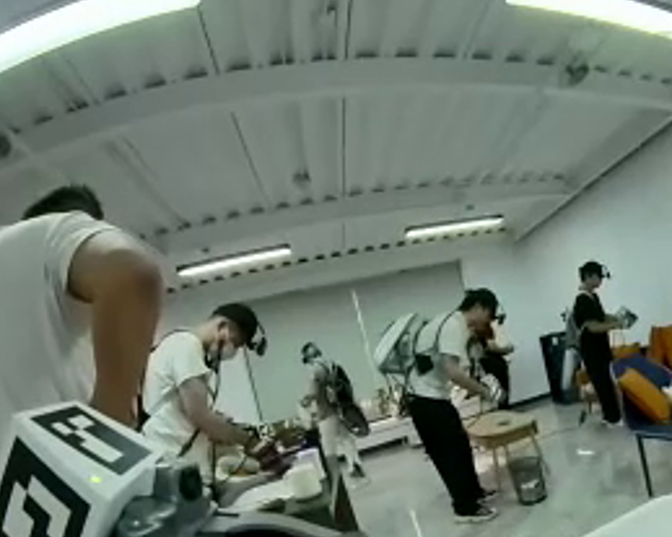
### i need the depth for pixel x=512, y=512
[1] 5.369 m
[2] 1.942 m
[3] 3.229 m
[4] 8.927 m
[2]

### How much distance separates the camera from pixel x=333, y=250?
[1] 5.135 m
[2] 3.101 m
[1]

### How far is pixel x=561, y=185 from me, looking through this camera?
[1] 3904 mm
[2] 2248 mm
[1]

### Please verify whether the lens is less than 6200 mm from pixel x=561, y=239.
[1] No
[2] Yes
[2]

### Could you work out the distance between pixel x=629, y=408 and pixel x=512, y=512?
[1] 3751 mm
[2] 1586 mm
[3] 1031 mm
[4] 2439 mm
[3]

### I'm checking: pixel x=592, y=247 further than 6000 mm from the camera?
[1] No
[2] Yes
[1]

